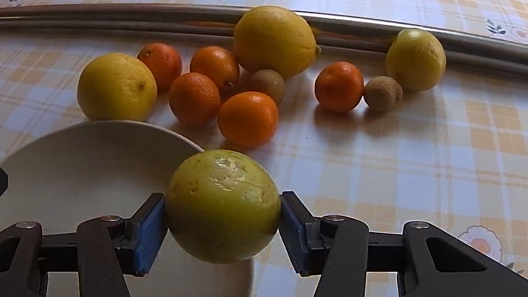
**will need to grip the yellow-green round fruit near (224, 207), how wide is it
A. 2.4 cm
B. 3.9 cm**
B

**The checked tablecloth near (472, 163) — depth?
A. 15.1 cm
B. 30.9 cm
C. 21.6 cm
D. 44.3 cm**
C

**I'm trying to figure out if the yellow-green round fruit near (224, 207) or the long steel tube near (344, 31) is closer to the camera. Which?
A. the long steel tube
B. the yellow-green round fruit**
B

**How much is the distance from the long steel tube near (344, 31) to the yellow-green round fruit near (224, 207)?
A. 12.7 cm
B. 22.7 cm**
B

